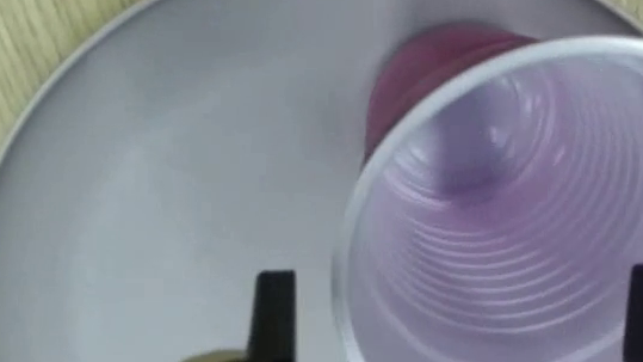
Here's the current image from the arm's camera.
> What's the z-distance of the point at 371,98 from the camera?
The point at 371,98 lies at roughly 265 mm from the camera.
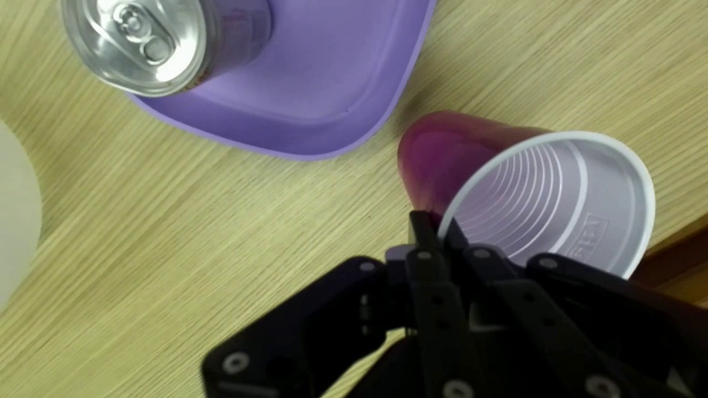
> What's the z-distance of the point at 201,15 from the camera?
The point at 201,15 lies at roughly 146 mm from the camera.
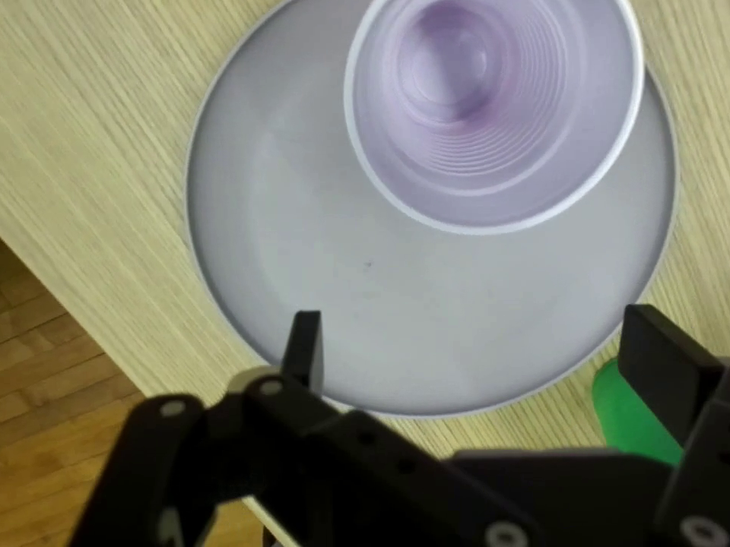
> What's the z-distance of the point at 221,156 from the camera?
The point at 221,156 lies at roughly 296 mm from the camera.
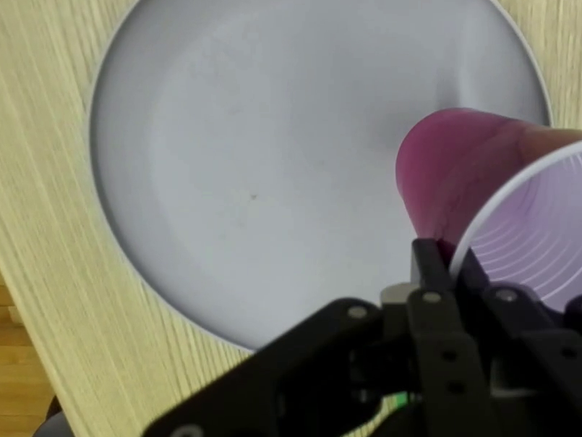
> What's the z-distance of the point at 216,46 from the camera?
The point at 216,46 lies at roughly 288 mm from the camera.
